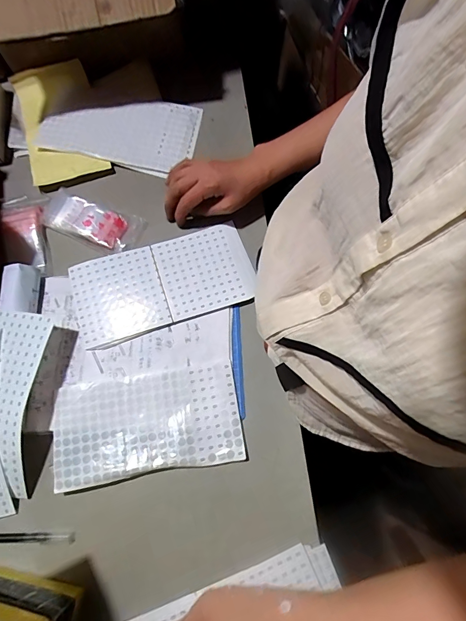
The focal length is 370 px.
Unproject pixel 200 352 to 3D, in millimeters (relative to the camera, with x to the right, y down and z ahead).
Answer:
(-43, 56, 490)

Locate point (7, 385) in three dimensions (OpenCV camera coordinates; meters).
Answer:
(-0.272, 0.090, 0.442)

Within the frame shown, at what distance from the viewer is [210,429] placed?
0.46 meters

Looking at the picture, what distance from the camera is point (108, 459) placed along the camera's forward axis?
1.463ft

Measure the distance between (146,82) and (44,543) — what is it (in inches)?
30.05

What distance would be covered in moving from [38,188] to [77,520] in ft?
1.53

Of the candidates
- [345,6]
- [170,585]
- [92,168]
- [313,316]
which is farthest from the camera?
[345,6]

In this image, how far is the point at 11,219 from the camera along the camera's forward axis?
0.55 m

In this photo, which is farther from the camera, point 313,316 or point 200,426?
point 200,426

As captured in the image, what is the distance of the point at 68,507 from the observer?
0.44 meters

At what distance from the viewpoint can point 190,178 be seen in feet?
1.67

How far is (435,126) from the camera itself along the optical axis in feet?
0.63

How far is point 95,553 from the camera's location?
433 mm

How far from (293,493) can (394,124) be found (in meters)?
0.40

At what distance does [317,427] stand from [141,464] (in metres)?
0.22

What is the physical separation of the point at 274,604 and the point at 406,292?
0.996 feet

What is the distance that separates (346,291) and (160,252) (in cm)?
32.2

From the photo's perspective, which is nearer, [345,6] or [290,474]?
[290,474]

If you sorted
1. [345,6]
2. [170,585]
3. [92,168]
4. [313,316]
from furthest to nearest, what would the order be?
[345,6], [92,168], [170,585], [313,316]

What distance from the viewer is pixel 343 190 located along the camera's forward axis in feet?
0.81

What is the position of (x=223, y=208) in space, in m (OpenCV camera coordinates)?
(-0.013, -0.143, 0.516)

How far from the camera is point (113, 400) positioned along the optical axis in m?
0.47
